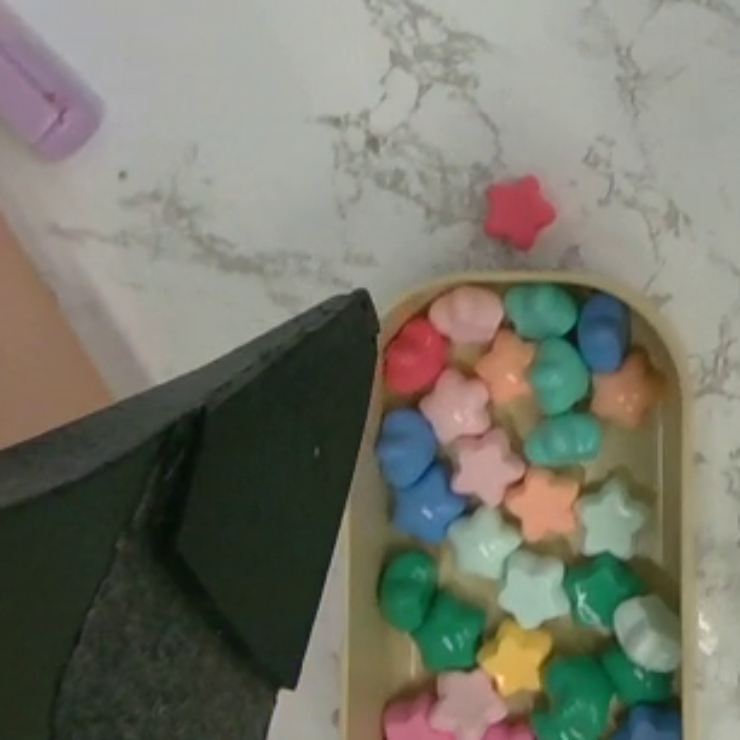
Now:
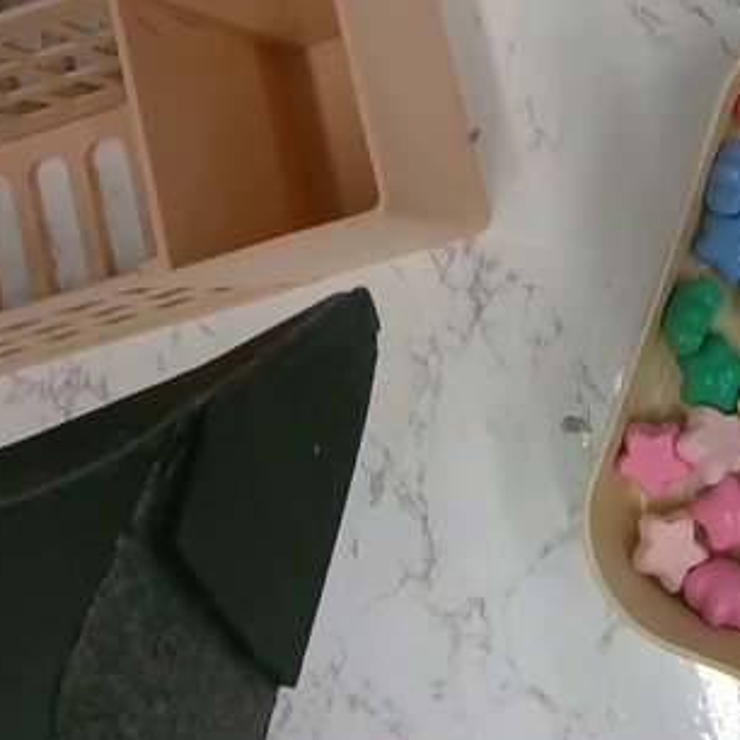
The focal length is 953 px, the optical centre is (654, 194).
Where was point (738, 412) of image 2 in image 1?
[479, 666]
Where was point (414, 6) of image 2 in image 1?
[41, 383]
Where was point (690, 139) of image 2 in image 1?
hidden
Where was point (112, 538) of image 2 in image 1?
on the gripper
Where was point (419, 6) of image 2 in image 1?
[50, 376]
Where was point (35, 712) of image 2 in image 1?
on the gripper
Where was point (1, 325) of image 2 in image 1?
out of view
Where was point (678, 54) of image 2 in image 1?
hidden
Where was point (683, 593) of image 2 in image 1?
out of view
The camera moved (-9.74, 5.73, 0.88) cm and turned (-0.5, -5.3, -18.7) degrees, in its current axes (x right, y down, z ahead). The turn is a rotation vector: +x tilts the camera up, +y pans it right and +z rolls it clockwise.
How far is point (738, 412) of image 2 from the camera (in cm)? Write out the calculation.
Match in image 1: (479, 666)
Lens distortion: small
Corrected for the turn = (479, 666) rotated by (0.5, 5.3, 18.7) degrees = (431, 582)
Parallax in x = 431 - 738 = -307 px
Pixels from centre = 431 - 654 = -223 px
Depth = (focal length * move right - pixels from centre * move ahead) / parallax = (953 * (-9.74) - (-223) * 0.88) / (-307) = (-9282.22 - (-196.24)) / (-307) = -9085.98 / (-307) = 29.6 cm
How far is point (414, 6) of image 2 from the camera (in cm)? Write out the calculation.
Match in image 1: (41, 383)
Lens distortion: too large to triangulate
Depth by eye ~ 30.6 cm
